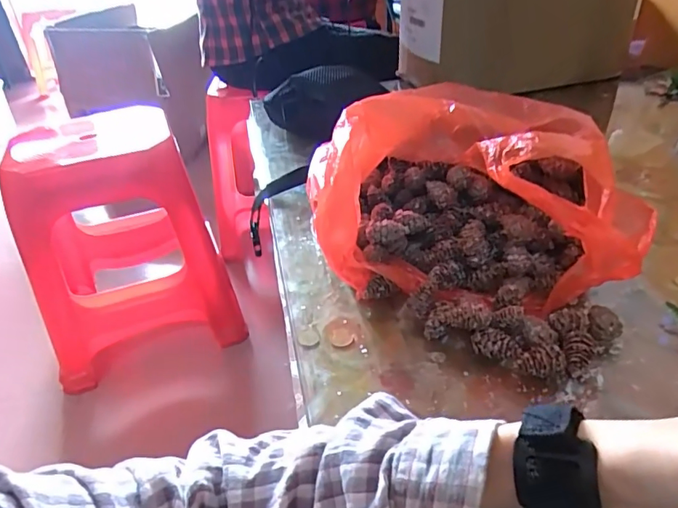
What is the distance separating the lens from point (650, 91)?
2.787 ft

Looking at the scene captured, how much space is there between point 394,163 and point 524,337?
0.700 feet

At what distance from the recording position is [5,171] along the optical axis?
864 mm

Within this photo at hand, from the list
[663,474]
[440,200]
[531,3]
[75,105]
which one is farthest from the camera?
[75,105]

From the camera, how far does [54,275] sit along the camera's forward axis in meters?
0.94

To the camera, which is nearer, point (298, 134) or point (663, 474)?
point (663, 474)

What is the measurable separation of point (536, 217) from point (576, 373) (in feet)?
0.52

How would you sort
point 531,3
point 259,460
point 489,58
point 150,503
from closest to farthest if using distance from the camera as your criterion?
point 150,503, point 259,460, point 531,3, point 489,58

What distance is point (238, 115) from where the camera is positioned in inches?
49.41

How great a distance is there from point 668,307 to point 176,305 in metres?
0.89

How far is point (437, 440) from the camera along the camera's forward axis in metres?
0.25

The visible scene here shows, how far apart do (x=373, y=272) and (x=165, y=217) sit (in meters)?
0.90

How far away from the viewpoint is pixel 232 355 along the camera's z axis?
118.4 cm

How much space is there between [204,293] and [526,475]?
950mm

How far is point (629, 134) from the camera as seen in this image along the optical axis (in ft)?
2.34

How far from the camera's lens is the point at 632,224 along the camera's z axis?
375mm

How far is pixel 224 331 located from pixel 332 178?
2.606 feet

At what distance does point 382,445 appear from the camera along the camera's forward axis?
25.7 cm

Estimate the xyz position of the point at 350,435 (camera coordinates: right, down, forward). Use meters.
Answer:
(0.006, 0.098, 0.267)

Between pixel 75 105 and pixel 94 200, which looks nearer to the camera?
pixel 94 200

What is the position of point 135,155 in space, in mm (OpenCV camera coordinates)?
(-380, -183, 919)

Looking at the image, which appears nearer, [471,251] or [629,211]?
[629,211]

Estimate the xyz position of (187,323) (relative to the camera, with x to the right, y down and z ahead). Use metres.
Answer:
(-0.350, 0.161, 1.140)
